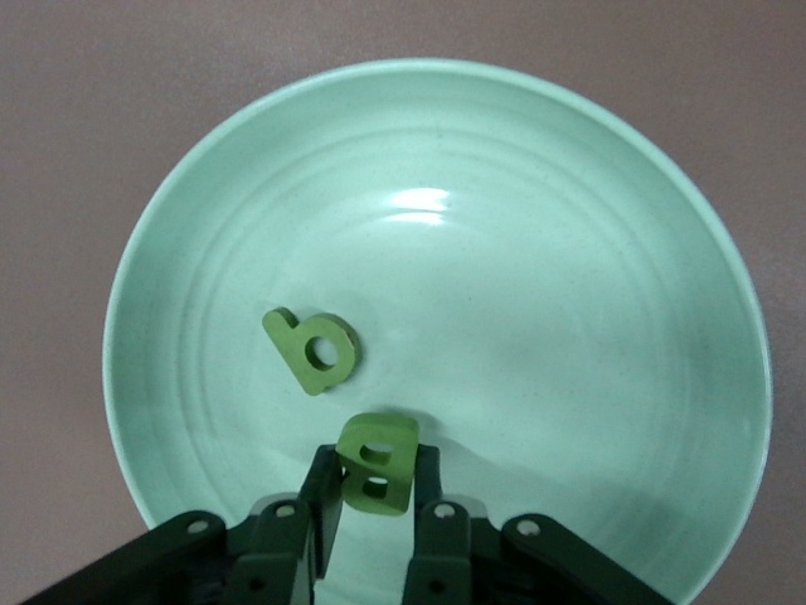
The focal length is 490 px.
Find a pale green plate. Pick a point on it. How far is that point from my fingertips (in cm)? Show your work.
Where the fingertips would meet: at (376, 492), depth ≈ 16.4 cm
Pale green plate: at (605, 252), depth ≈ 14.8 cm
Forward = object depth - fingertip depth = 14.8 - 16.4 = -1.6 cm
Right of the fingertips ≈ 7.1 cm
Down from the fingertips ≈ -7.9 cm
Straight-line distance = √(forward² + right² + down²) = √((-1.6)² + 7.1² + (-7.9)²) = 10.7 cm
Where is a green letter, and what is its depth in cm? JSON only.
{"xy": [315, 348], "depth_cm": 16.5}
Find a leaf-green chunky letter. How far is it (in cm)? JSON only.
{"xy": [378, 461], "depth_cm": 15.1}
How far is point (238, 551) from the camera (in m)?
0.11
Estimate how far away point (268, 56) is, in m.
0.16
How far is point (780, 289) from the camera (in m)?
0.15
